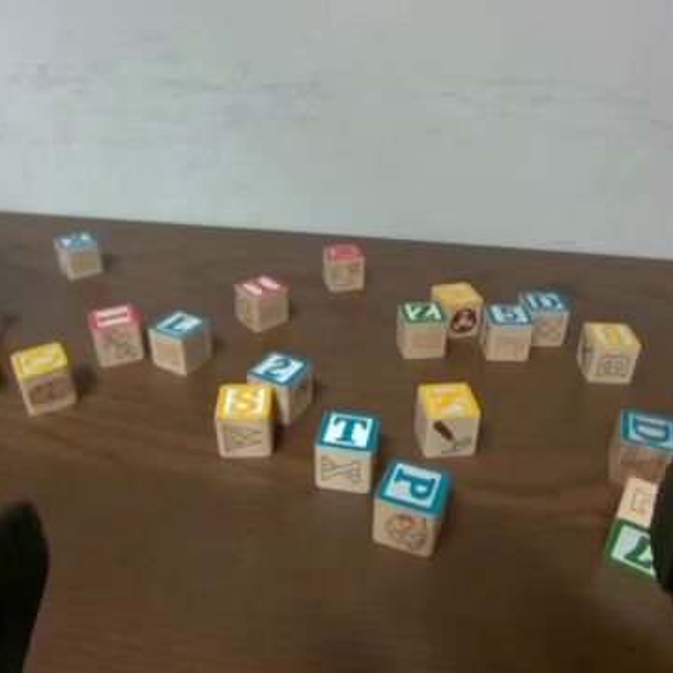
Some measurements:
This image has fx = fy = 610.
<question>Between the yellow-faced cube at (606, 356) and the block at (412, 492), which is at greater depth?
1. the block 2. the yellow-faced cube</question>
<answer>2. the yellow-faced cube</answer>
